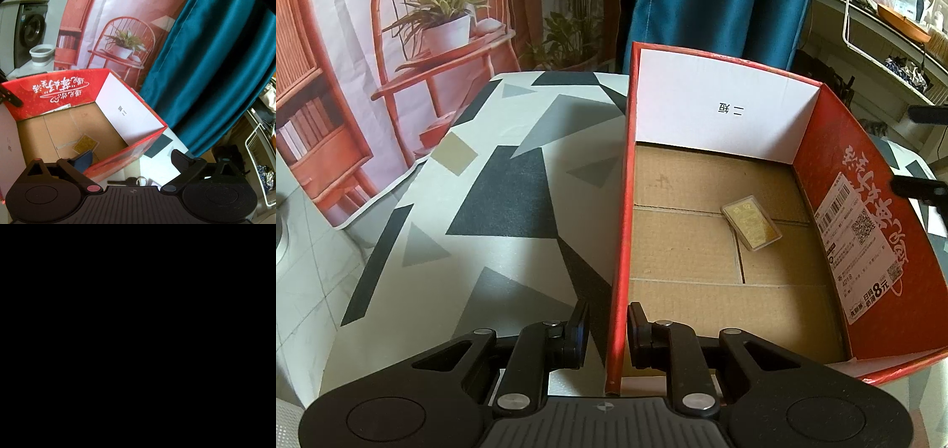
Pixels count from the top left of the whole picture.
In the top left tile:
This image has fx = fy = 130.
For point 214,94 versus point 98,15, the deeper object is point 98,15.
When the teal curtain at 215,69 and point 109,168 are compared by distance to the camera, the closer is point 109,168.
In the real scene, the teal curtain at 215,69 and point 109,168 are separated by 41.7 cm, point to point.
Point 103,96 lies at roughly 37.2 cm from the camera.
